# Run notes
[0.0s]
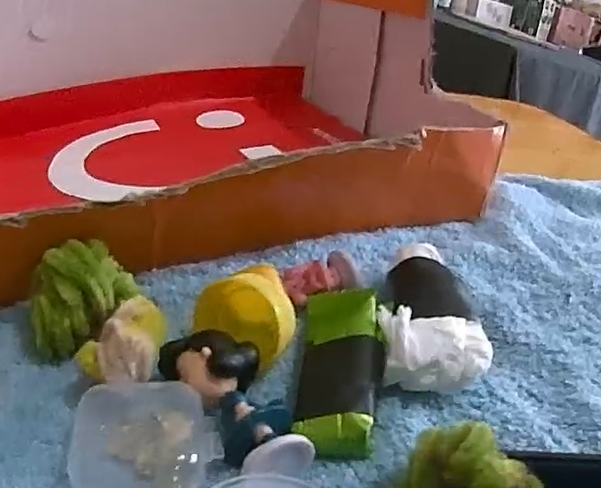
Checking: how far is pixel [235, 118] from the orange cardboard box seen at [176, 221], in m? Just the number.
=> 0.200
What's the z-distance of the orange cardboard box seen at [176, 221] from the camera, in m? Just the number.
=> 0.182
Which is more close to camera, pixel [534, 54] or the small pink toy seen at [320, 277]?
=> small pink toy seen at [320, 277]
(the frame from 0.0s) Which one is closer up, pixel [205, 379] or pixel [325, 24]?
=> pixel [205, 379]
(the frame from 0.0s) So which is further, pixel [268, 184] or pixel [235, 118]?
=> pixel [235, 118]
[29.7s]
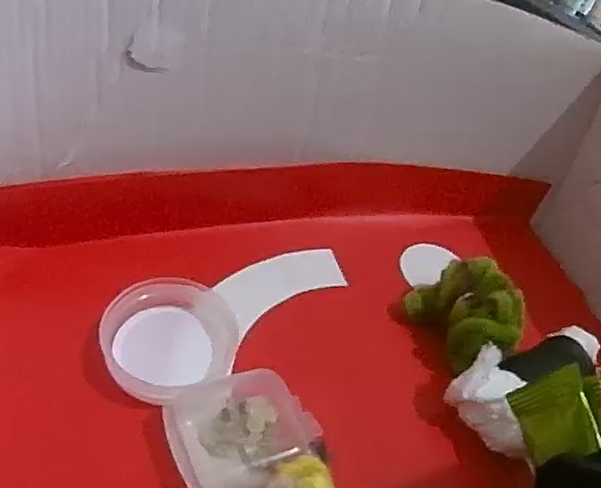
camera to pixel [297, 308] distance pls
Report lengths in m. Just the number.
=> 0.186
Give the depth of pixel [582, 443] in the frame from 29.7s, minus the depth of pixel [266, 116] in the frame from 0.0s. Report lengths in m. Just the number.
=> -0.246
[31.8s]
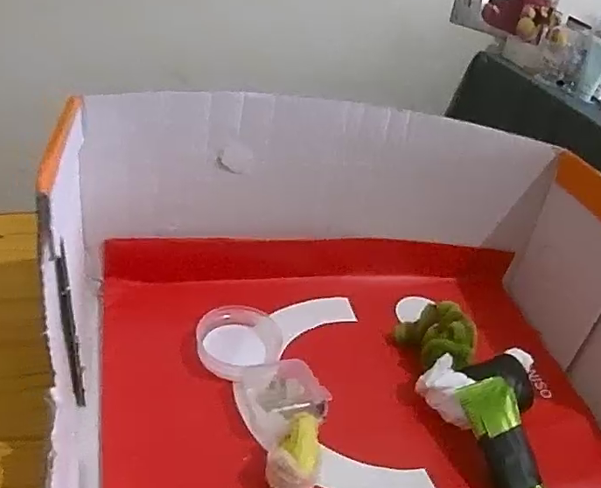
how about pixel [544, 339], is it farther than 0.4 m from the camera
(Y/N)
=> N
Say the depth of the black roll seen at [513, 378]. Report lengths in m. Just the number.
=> 0.247
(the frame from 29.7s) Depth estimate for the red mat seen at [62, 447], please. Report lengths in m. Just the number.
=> 0.127
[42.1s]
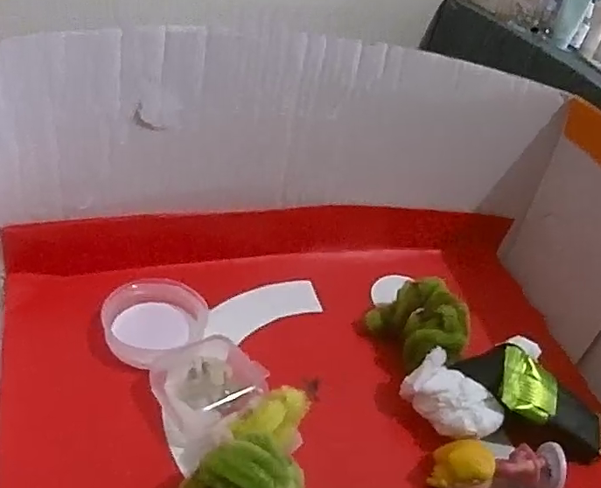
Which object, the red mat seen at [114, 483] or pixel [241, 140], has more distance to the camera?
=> pixel [241, 140]
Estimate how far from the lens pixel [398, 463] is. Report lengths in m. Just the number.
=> 0.176
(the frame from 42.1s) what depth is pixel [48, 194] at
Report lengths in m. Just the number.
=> 0.199
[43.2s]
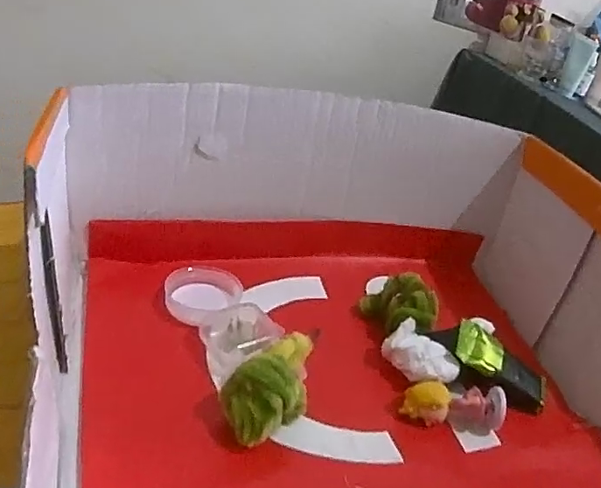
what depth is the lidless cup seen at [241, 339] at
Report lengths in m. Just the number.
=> 0.252
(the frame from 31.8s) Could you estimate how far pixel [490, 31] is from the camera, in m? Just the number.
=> 1.252
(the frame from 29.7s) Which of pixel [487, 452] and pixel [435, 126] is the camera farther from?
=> pixel [435, 126]
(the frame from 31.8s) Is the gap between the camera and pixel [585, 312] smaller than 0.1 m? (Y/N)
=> N
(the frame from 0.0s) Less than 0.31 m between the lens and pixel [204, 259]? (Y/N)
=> Y
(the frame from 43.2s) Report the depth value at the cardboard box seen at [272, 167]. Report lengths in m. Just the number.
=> 0.305
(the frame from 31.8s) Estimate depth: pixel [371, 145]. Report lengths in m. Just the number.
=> 0.289
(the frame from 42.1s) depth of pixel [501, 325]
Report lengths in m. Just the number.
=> 0.250
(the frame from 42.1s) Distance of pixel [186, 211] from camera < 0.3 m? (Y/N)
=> Y
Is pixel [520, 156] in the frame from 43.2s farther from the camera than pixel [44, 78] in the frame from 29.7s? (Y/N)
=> Y
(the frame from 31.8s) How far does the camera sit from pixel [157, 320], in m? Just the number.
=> 0.265
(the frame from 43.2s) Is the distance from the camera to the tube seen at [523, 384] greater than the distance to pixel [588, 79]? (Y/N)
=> N
